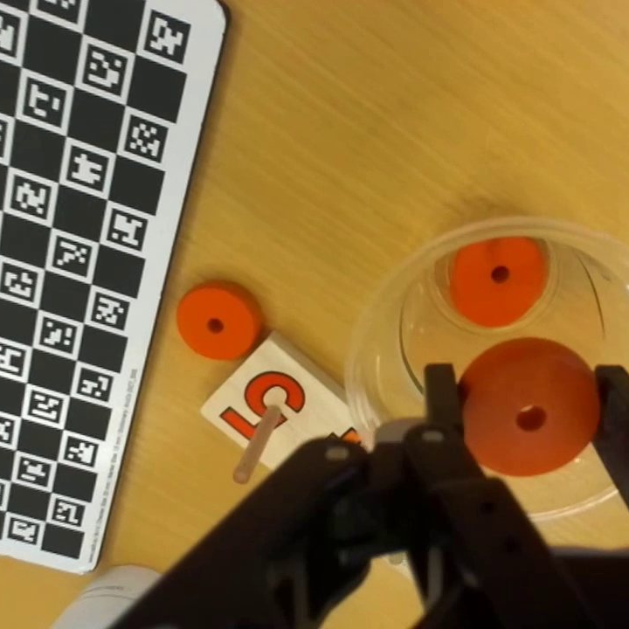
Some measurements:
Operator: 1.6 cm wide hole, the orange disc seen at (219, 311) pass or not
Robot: no
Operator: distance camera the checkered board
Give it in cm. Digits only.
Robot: 25.1
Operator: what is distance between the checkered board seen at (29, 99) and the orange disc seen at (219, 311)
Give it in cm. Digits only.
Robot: 11.0
